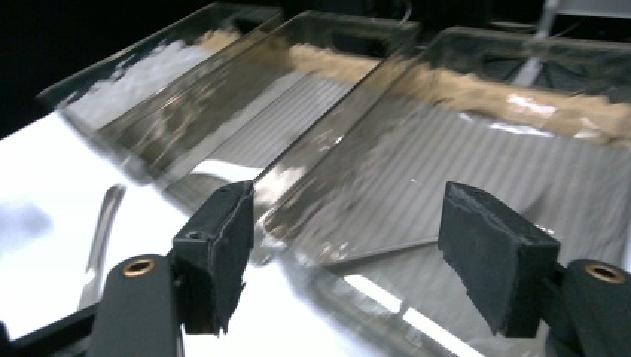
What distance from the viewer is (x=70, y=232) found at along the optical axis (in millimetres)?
312

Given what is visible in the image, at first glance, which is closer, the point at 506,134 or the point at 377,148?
the point at 377,148

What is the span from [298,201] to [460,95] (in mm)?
213

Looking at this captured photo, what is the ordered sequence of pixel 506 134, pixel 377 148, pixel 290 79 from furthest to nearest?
pixel 290 79
pixel 506 134
pixel 377 148

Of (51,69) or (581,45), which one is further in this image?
(51,69)

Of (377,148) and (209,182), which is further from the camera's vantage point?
(209,182)

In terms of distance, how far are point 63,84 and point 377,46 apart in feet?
1.209

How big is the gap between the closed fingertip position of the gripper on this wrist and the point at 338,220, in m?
0.148

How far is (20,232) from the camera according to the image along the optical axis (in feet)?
1.069

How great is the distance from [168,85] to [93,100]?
0.161 metres

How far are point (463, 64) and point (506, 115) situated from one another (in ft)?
0.207

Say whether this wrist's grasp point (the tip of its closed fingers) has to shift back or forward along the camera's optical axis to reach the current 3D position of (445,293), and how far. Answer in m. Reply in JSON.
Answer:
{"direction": "forward", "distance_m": 0.096}

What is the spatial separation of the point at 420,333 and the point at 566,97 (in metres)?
0.255

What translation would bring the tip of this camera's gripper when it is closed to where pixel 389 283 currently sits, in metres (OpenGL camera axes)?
(0.042, -0.063, -0.108)

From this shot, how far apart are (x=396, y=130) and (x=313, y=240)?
0.403 feet

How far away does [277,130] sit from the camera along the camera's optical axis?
360 millimetres

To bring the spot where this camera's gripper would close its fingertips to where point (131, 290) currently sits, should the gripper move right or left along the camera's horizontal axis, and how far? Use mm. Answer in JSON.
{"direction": "left", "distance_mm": 42}

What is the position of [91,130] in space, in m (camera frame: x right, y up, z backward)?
(-0.199, 0.044, -0.286)

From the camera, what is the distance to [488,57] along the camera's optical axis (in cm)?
28.9

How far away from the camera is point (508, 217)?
7.5cm

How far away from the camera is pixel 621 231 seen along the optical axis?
0.701 ft

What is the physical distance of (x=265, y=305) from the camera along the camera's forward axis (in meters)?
0.226

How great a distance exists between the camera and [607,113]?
10.23 inches

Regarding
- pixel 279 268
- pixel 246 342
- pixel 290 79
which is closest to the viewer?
pixel 246 342

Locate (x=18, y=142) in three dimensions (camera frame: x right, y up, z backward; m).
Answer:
(-0.419, 0.053, -0.454)

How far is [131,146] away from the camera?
0.310m

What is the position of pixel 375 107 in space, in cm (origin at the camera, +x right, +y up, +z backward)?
(4.6, 5.4, -24.1)
